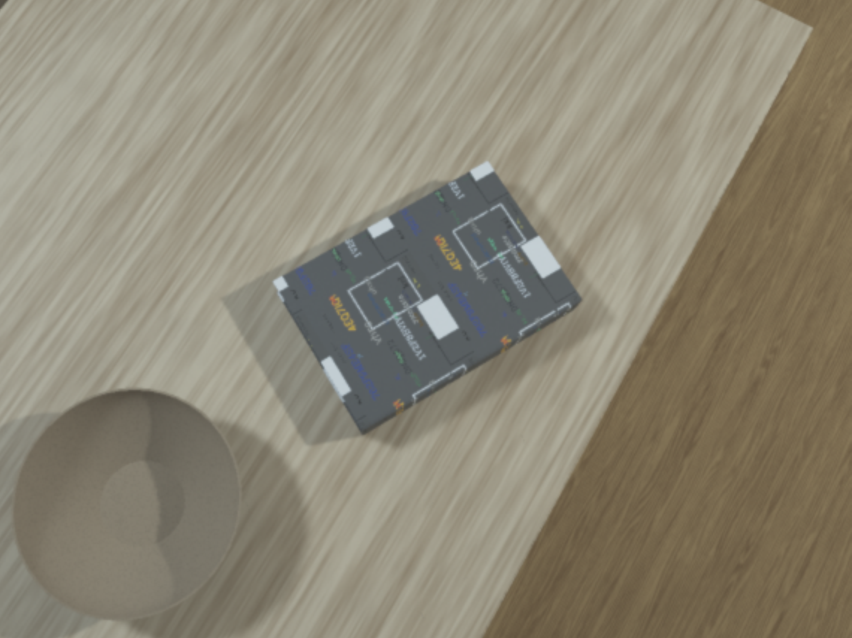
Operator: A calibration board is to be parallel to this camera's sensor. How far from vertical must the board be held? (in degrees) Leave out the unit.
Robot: 74
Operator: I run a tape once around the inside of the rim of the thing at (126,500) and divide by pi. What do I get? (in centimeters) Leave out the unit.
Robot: 17.5
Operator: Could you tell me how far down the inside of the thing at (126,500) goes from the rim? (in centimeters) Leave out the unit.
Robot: 4.6
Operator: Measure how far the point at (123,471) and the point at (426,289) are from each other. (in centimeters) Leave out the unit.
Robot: 29.9
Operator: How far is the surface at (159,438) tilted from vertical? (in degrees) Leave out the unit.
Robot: 56
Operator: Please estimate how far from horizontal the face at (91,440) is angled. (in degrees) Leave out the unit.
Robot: 38
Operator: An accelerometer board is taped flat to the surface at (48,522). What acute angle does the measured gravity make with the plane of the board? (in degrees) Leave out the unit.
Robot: 50
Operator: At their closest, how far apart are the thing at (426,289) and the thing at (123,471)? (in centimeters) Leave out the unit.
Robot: 9.8
